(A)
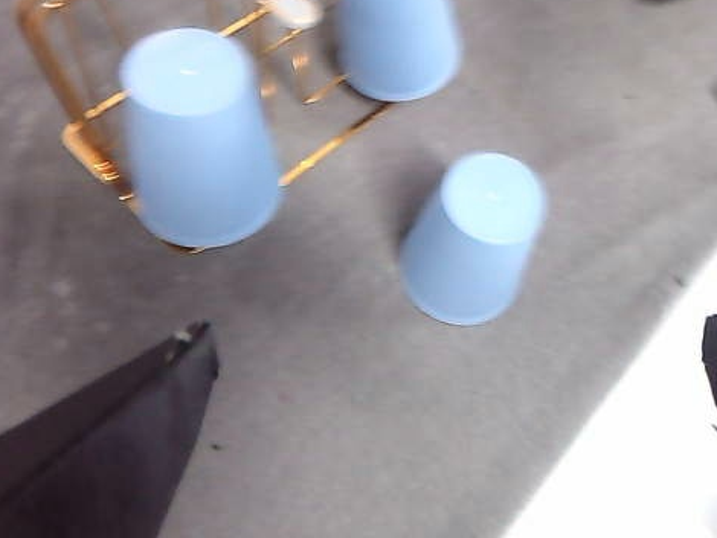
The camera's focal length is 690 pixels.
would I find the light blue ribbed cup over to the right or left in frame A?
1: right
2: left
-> 2: left
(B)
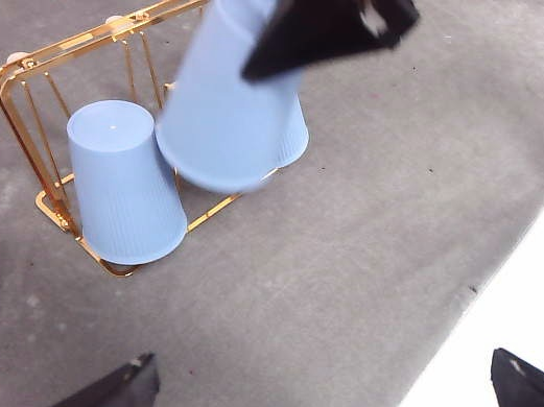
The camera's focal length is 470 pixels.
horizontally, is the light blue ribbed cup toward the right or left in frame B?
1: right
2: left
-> 2: left
